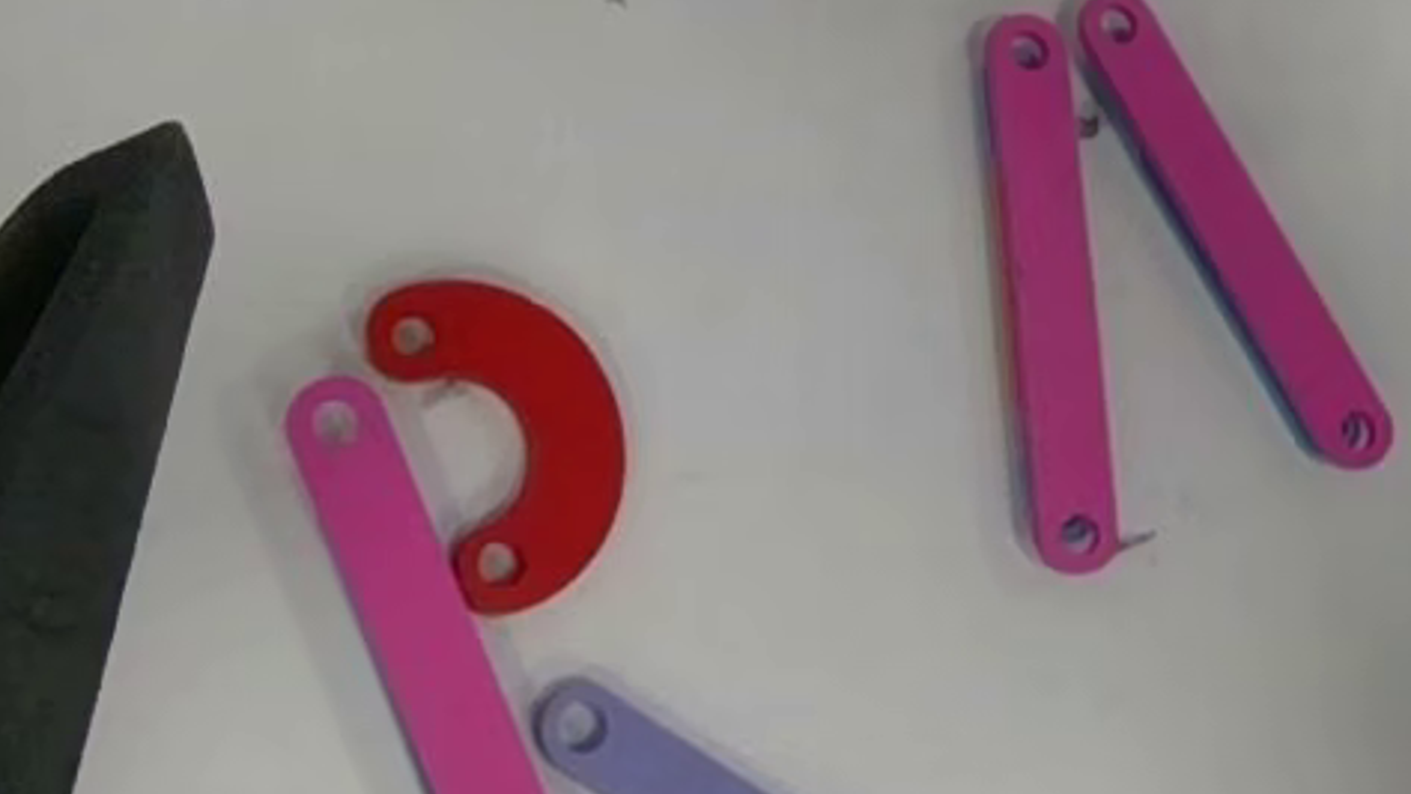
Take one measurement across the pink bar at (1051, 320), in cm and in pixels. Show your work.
Physical span ≈ 13.1 cm
Edge pixels: (1020, 15), (1077, 573)
Apparent span = √((1077 - 1020)² + (573 - 15)²) = 561 px
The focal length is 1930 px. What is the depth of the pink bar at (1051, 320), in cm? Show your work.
Depth = focal length × physical span / apparent span = 1930 × 13.1 / 561 = 45.1 cm
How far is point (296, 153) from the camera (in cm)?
40.6
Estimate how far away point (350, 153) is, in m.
0.410
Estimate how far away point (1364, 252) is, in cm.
48.3
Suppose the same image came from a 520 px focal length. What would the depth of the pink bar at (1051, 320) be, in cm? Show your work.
Depth = focal length × physical span / apparent span = 520 × 13.1 / 561 = 12.1 cm
